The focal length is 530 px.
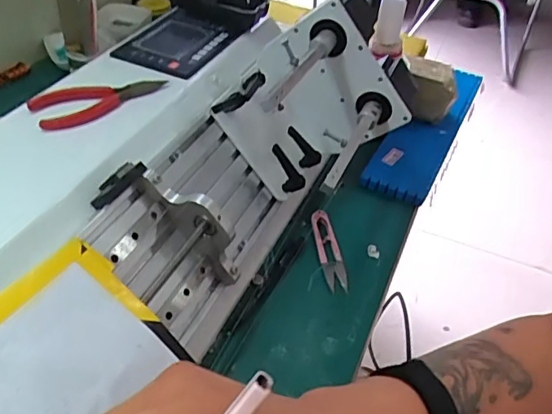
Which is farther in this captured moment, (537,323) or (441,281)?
(441,281)

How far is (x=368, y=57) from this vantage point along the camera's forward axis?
1.615ft

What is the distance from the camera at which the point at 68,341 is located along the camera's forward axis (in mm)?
316

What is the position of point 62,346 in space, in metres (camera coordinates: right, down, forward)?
(-0.126, 0.082, 0.313)

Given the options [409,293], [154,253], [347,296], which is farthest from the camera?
[409,293]

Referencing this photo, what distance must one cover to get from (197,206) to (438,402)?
0.21 meters

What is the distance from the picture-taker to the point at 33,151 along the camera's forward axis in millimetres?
437

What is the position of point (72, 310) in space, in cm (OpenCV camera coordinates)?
(-12.4, 6.3, 32.3)

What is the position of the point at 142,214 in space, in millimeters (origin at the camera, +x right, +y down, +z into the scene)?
(-104, 6, 412)

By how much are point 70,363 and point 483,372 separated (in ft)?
0.87

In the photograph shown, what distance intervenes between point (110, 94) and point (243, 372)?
0.896ft

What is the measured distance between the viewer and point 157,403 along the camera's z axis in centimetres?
22.1

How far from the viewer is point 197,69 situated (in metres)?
0.53

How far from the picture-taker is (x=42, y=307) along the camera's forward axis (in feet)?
1.04

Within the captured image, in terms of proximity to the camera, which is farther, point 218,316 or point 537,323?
point 218,316

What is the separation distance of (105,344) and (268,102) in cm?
21.0

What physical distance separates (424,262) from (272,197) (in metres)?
1.12

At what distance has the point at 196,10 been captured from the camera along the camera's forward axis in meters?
0.58

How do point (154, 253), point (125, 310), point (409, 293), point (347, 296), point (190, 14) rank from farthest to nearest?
point (409, 293)
point (190, 14)
point (347, 296)
point (154, 253)
point (125, 310)

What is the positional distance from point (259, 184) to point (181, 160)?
0.09m

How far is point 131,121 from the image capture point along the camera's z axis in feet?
1.55

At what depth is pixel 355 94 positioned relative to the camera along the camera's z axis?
522 millimetres

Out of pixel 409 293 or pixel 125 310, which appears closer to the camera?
pixel 125 310
